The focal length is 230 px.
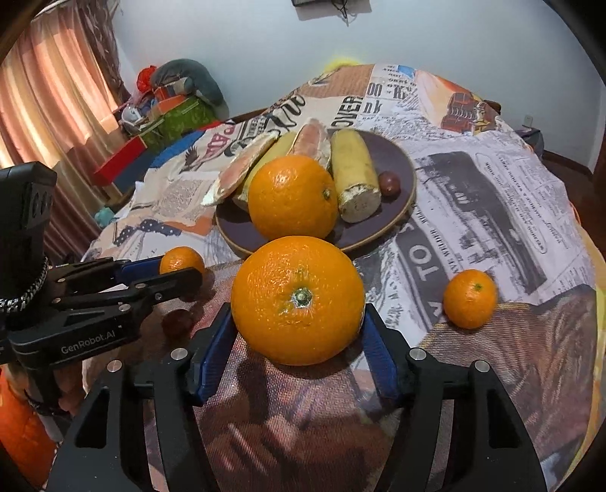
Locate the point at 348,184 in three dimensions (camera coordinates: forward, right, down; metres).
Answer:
(0.164, 0.039, -0.048)

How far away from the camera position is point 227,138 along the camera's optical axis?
39.4cm

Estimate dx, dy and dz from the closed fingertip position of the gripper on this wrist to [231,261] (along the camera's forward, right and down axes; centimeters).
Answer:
(6.5, -5.6, -2.8)

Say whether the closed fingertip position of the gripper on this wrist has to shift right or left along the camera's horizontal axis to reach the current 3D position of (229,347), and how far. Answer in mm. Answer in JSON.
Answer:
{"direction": "left", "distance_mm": 31}

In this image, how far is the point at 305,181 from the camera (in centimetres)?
13.9

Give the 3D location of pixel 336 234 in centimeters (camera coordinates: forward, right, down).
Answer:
(17.6, 3.1, -1.3)

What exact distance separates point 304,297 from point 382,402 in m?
0.070

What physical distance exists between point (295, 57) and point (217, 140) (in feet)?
3.865

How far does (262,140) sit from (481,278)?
0.237m

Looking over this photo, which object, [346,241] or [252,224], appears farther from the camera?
[252,224]

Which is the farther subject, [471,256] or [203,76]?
[203,76]

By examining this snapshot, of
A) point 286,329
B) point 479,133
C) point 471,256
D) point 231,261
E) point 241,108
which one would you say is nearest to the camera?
point 286,329

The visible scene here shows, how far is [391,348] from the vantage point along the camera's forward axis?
0.078m

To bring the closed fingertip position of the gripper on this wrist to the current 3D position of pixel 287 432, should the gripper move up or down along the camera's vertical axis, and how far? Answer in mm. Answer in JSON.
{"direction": "down", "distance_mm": 57}

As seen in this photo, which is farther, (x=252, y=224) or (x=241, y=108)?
(x=241, y=108)

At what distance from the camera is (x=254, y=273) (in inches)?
3.99

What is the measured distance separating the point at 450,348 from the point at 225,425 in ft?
0.438

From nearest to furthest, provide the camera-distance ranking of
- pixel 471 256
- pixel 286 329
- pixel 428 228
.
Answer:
pixel 286 329 < pixel 471 256 < pixel 428 228

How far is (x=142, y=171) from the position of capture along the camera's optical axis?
90.2 centimetres

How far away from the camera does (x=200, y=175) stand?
292 mm

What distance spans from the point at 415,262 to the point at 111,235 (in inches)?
17.55

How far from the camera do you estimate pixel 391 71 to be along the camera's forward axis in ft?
1.391

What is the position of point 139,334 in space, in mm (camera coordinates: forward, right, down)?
(93, -78, 42)

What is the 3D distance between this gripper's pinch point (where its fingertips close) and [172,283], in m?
0.082

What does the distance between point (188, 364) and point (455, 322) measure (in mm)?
132

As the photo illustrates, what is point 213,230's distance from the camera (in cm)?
22.2

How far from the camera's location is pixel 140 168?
89.1 centimetres
